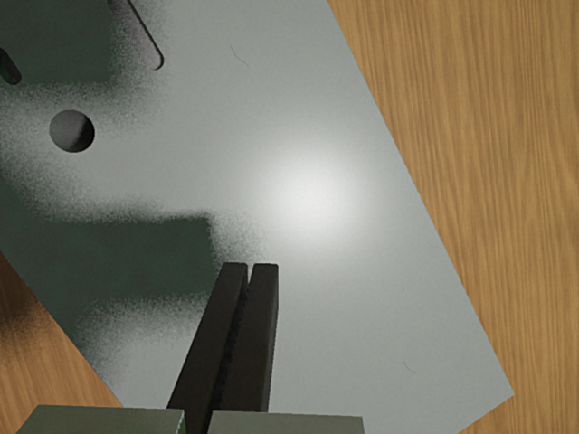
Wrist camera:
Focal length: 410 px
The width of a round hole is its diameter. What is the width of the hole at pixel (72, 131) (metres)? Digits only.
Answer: 0.01
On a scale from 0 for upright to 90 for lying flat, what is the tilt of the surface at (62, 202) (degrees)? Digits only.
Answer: 90
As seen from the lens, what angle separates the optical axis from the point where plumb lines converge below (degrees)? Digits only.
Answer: 15
